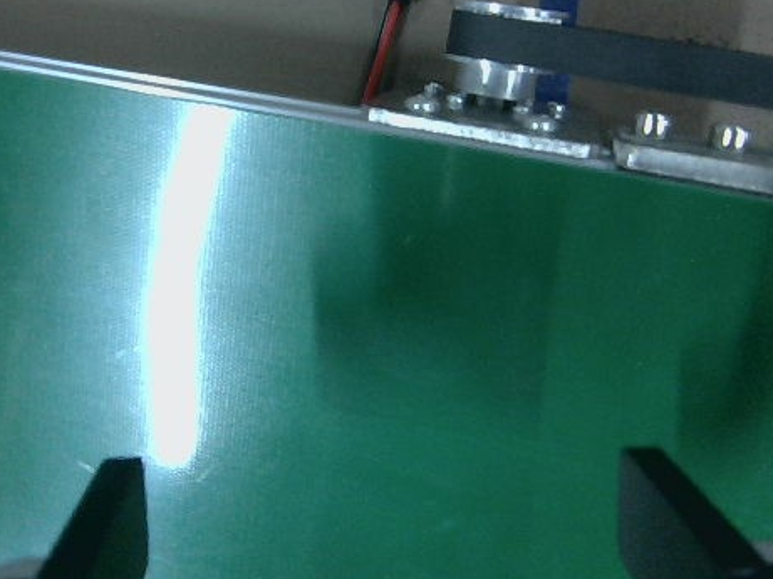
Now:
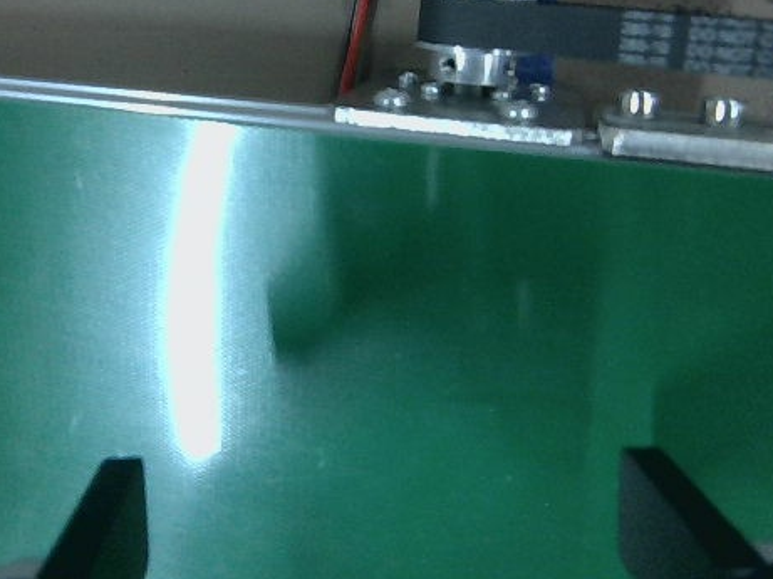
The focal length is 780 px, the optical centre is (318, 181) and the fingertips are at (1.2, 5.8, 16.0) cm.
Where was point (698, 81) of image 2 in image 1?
[706, 109]
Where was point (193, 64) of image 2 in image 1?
[226, 61]
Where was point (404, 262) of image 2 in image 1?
[418, 256]
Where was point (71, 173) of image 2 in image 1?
[92, 151]
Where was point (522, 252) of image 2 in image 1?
[534, 252]
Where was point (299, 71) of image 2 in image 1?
[327, 75]
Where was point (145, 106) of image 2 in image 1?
[175, 93]
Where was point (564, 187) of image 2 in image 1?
[578, 195]
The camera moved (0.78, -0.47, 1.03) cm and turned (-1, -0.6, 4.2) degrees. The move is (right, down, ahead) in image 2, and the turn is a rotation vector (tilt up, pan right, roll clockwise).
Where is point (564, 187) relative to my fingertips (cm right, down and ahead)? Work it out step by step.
Same point in image 1: (578, 195)
Lens distortion: small
Corrected for the turn = (578, 195) rotated by (1, 0.6, -4.2) degrees = (587, 162)
Disparity in y = 162 - 187 = -25 px
Pixels from centre = 162 - 181 = -19 px
Depth = (focal length × move down - pixels from centre × move ahead) / disparity = (780 × (-0.47) - (-19) × 1.03) / (-25) = (-366.6 - (-19.57)) / (-25) = -347.03 / (-25) = 13.9 cm
Right of the camera = (x - centre x) × depth / focal length = (564 - 318) × 13.9 / 780 = 4.4 cm
Down from the camera = (y - centre y) × depth / focal length = (187 - 181) × 13.9 / 780 = 0.1 cm
Offset = (right, down, depth) - fingertips = (4.4, 0.1, 13.9) - (1.2, 5.8, 16.0) = (3.2, -5.7, -2.1) cm
Between the fingers? no
